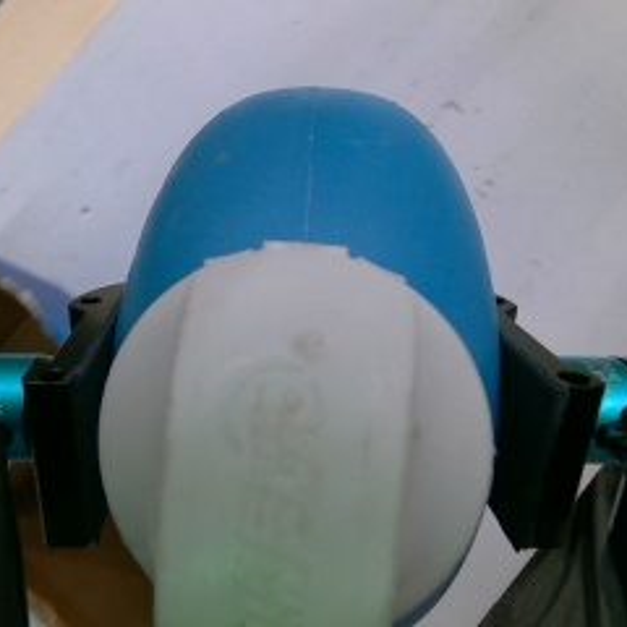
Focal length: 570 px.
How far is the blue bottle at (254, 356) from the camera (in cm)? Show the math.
True size ≈ 5.4 cm
Endpoints: (118, 356), (497, 356)
Size in pixels = 497 - 118 = 379 px
Distance = focal length · true size / size in pixels = 570 · 5.4 / 379 = 8.1 cm
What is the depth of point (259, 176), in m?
0.082
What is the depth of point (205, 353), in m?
0.061
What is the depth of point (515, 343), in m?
0.086
